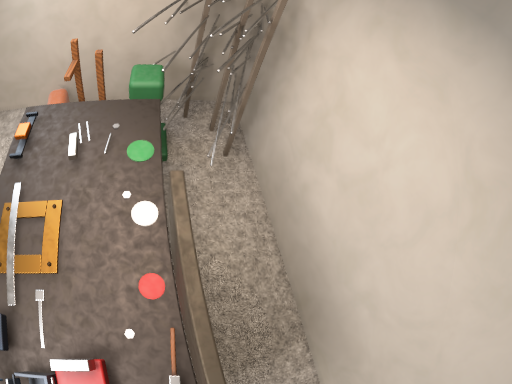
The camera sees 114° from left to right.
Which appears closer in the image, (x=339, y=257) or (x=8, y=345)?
(x=8, y=345)

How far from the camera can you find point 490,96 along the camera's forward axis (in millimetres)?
666

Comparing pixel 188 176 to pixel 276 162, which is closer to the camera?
pixel 276 162

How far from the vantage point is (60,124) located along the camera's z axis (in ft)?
4.63

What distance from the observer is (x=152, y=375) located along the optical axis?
0.88 metres

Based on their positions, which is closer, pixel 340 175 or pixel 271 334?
pixel 340 175

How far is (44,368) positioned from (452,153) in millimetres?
2060

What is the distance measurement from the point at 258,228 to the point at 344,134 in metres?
1.30

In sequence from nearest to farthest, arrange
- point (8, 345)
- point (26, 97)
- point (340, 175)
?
1. point (8, 345)
2. point (340, 175)
3. point (26, 97)

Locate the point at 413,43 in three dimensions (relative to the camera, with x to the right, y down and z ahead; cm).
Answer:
(77.4, -73.0, 95.8)

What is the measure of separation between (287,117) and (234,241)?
3.935 ft

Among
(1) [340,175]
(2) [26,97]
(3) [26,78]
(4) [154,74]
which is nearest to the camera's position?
(1) [340,175]

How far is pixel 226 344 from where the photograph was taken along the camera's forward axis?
70.41 inches

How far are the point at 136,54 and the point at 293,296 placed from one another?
300.4cm

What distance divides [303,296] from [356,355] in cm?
72.0

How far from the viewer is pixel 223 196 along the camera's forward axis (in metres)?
2.55

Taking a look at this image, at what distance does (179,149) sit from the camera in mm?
2697

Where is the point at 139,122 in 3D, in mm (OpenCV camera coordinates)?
(-815, -486, 1638)

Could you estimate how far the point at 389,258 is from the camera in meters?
1.23

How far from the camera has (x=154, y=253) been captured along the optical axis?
1210mm

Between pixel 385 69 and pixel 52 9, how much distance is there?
298.7 cm

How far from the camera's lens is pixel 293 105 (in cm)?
204.4

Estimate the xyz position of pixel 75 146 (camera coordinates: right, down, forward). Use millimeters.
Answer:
(-1121, -283, 1317)
